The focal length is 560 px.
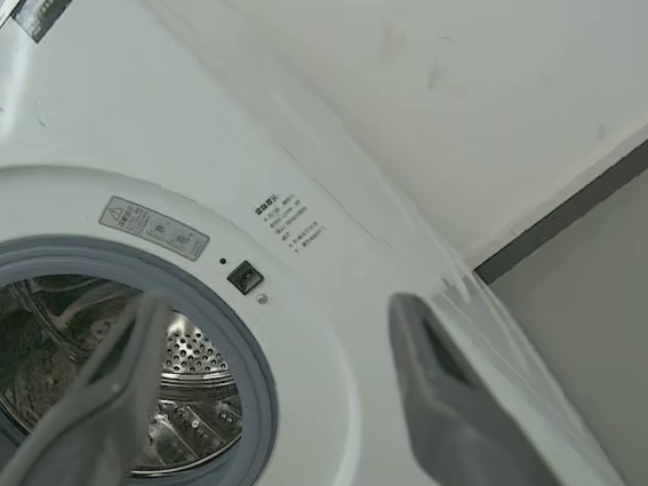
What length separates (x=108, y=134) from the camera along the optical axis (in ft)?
1.27

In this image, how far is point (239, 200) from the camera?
409 millimetres

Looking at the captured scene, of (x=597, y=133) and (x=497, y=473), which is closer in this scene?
(x=497, y=473)

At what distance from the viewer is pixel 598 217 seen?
1.02 metres

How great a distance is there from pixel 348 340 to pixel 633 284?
0.58 metres

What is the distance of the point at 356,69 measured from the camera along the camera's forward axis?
954 mm

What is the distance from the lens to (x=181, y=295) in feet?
1.50

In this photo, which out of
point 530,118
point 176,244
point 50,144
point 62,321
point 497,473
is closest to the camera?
point 497,473

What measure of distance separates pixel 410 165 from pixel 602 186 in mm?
331

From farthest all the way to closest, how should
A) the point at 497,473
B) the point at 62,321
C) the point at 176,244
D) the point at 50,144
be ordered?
the point at 62,321 → the point at 176,244 → the point at 50,144 → the point at 497,473

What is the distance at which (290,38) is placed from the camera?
3.047 ft

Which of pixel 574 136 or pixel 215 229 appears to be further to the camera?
pixel 574 136

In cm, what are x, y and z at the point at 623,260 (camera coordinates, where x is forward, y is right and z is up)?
(90.1, 45.0, -2.7)

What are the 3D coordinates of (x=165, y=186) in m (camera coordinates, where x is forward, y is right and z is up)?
(0.404, -0.116, 0.041)

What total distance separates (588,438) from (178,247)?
1.675 feet

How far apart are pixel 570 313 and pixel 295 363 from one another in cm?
56.9

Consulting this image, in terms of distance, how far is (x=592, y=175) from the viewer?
1.02m

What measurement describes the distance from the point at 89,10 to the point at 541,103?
805 mm

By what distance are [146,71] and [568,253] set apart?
834mm

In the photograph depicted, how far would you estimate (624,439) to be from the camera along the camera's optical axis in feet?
2.23

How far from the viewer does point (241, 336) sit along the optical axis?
1.559ft

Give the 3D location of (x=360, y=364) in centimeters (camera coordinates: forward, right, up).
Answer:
(46.6, 2.8, -10.0)

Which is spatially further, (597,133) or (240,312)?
(597,133)
